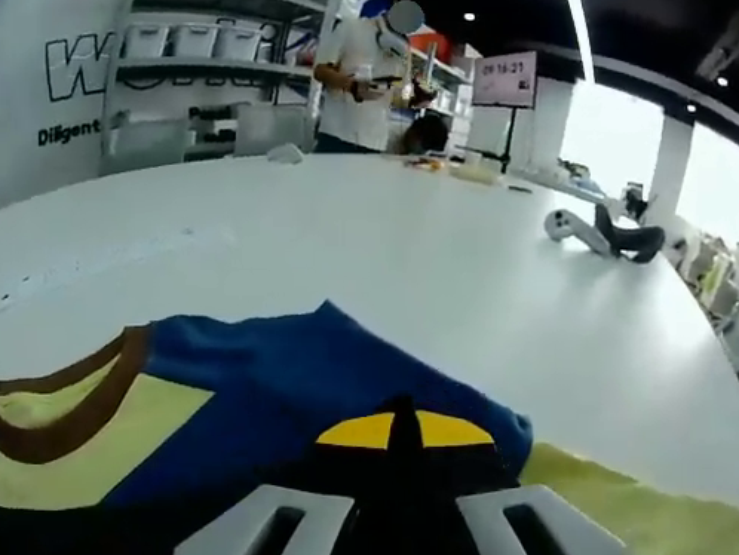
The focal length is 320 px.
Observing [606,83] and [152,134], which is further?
[606,83]

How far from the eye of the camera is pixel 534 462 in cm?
10.5

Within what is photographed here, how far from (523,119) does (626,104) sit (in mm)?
2000

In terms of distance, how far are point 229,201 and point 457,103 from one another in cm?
439.3

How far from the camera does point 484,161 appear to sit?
1672 mm

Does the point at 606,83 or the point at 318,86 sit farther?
the point at 606,83

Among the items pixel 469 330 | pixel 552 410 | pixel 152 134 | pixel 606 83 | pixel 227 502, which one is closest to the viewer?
pixel 227 502

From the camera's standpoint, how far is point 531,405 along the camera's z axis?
0.147 m

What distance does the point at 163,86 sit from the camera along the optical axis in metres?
1.678

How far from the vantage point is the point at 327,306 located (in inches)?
7.81

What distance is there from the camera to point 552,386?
0.161m

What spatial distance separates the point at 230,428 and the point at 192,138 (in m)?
2.119

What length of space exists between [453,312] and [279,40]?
3096 mm

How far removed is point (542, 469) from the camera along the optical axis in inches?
4.07

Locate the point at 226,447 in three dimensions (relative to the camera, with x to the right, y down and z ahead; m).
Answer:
(-0.060, 0.068, 0.105)

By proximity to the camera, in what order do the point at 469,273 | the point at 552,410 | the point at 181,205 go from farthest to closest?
the point at 181,205
the point at 469,273
the point at 552,410

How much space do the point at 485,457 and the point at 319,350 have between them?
11.2 centimetres

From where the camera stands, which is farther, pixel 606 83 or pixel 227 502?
pixel 606 83

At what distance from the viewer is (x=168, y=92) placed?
1733mm

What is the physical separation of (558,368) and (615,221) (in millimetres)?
1172

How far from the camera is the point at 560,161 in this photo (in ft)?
10.014

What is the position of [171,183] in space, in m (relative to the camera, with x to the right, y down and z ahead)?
(-0.386, -0.177, 0.501)

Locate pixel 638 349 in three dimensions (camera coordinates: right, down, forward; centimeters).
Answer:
(23.6, 6.6, 19.8)
